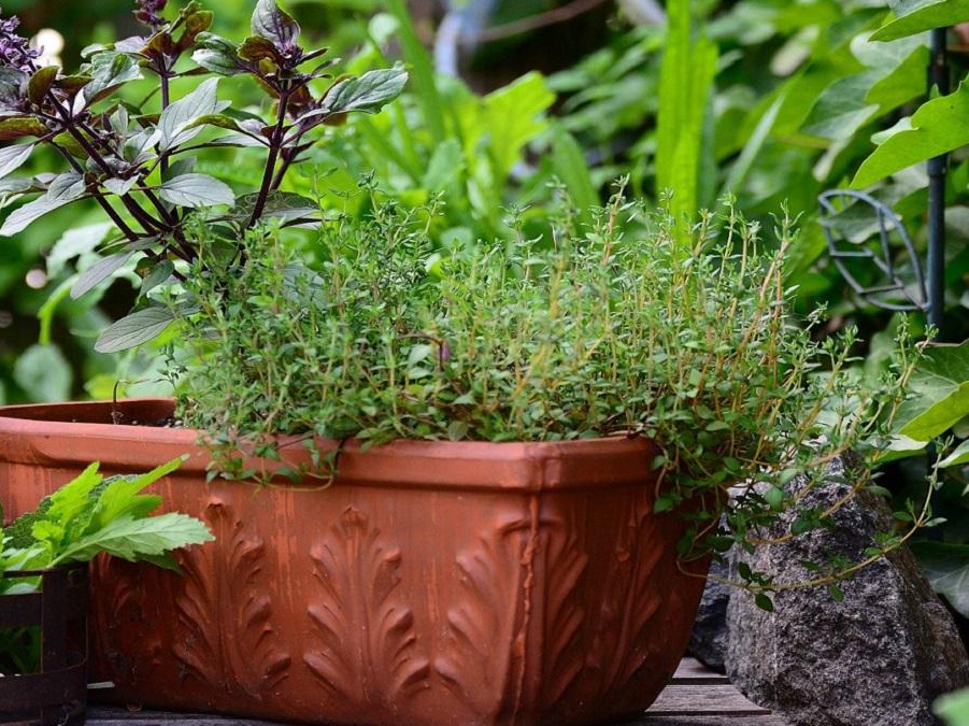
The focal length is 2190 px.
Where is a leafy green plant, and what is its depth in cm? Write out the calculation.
Position in the image: (546, 360)
Opposite edges: (198, 315), (895, 406)
Span in pixels = sqrt((895 - 198)^2 + (406 - 315)^2) = 703 px
Physical span ≈ 32.4 cm
Distance = focal length * physical span / span in pixels = 2190 * 32.4 / 703 = 100.9 cm
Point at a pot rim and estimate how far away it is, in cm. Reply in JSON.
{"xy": [355, 460], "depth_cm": 100.7}
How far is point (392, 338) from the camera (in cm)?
98.9
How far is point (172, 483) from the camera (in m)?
1.068
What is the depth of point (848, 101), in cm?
140.6
